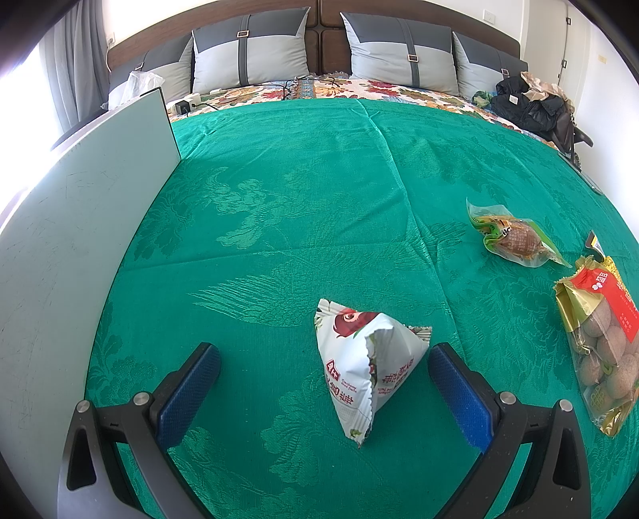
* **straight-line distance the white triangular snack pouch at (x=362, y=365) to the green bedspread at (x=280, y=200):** 14 cm
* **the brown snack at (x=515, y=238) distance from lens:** 13 cm
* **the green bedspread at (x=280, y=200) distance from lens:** 18 cm
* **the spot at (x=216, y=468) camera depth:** 8 cm
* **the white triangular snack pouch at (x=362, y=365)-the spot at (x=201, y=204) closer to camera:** The white triangular snack pouch at (x=362, y=365)
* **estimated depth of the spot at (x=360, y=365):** 7 cm
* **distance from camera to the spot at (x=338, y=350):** 8 cm
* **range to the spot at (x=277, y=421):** 9 cm
